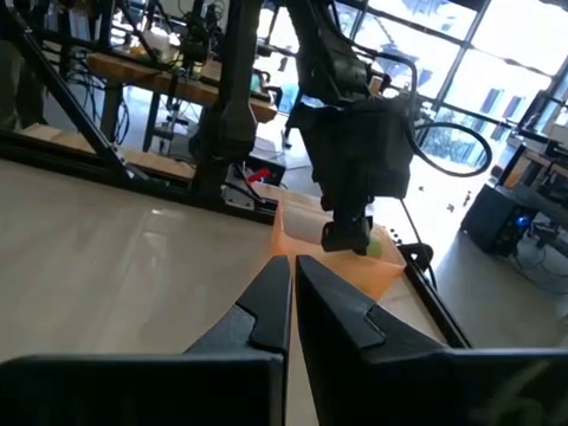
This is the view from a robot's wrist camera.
More than 6 metres between the camera and the surface at 414,212? Return JSON.
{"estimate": false}

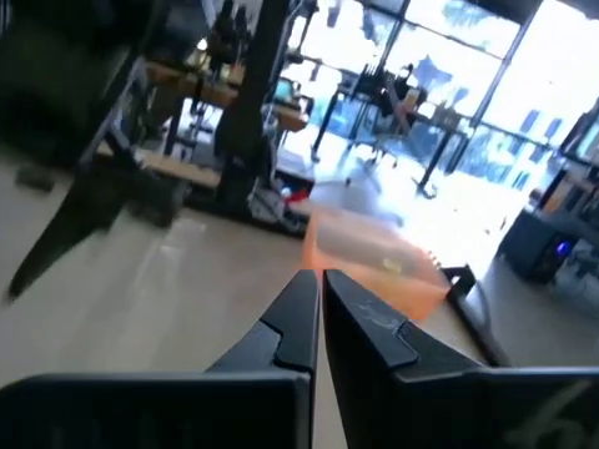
More than 6 metres between the camera and the surface at 494,100? Return JSON.
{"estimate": false}

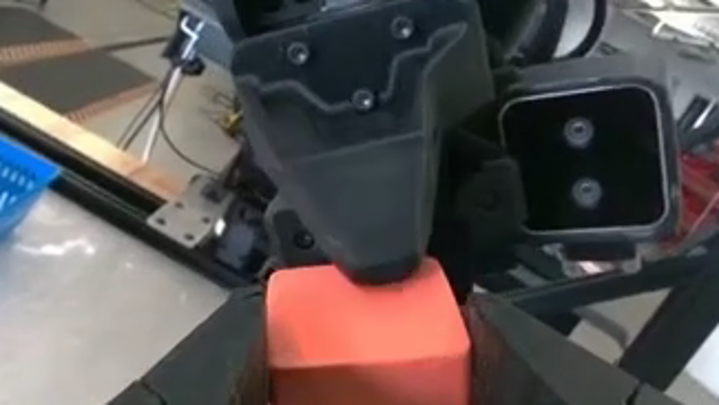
More than 0.15 metres between the camera and the surface at 578,91? Return JSON.
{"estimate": true}

